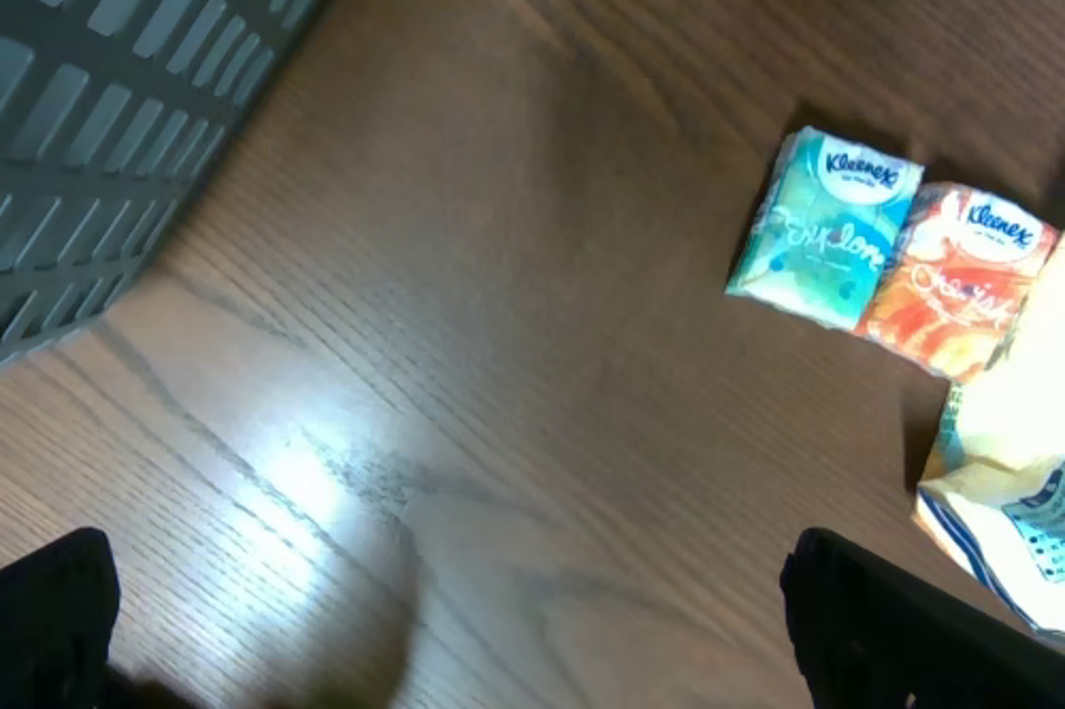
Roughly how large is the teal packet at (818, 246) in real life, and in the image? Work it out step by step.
Actual span ≈ 7.3 cm
Edges: (794, 313), (856, 143)
Span in the image = √((856 - 794)² + (313 - 143)²) = 181 px
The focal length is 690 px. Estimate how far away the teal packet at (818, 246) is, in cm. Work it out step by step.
Depth = focal length × actual span / span in the image = 690 × 7.3 / 181 = 27.8 cm
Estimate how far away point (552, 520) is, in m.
0.34
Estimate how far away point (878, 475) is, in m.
0.32
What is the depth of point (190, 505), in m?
0.35
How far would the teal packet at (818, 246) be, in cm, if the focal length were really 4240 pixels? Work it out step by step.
Depth = focal length × actual span / span in the image = 4240 × 7.3 / 181 = 171.0 cm
